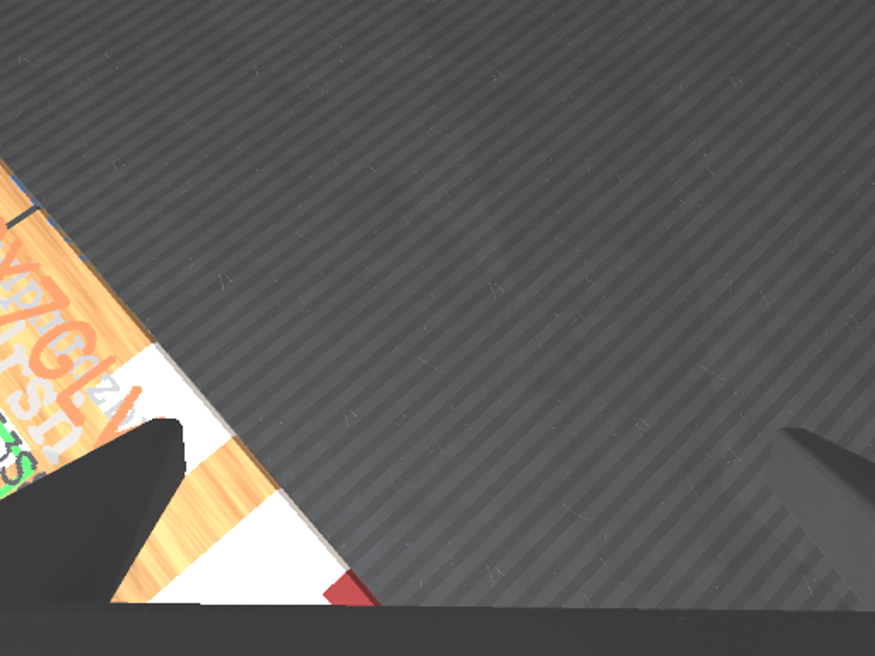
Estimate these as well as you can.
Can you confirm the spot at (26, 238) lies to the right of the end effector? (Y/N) N
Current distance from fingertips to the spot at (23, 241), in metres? approximately 0.272 m
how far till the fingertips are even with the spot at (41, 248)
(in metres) approximately 0.197 m
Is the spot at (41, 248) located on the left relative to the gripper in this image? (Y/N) Y
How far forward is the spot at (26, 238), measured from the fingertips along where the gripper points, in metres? approximately 0.201 m
